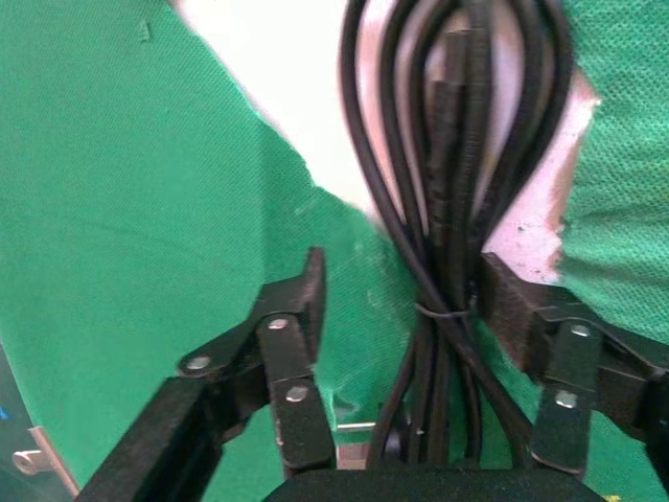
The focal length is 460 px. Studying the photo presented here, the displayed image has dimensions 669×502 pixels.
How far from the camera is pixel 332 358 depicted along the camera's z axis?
208 mm

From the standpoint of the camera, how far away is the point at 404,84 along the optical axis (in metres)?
0.15

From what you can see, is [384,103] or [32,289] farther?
[32,289]

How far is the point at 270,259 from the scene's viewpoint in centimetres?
20.5

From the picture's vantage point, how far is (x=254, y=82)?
17.3 cm

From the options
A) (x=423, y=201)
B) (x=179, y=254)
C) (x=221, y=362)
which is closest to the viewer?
(x=221, y=362)

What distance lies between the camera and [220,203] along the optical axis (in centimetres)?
20.5

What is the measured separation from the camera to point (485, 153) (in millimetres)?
143

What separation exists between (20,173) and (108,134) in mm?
78

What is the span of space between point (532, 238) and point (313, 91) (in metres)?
0.09

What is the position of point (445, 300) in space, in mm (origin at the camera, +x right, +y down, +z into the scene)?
(39, 17, 156)

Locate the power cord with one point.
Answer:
(454,157)

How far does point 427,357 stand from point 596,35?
0.371ft

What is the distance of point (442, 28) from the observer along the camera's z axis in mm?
135

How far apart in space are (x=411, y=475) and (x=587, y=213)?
107 mm

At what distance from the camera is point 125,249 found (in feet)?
0.81

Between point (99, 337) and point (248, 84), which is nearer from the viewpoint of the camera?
point (248, 84)

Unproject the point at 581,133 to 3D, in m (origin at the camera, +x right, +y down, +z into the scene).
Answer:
(0.074, -0.035, 0.131)
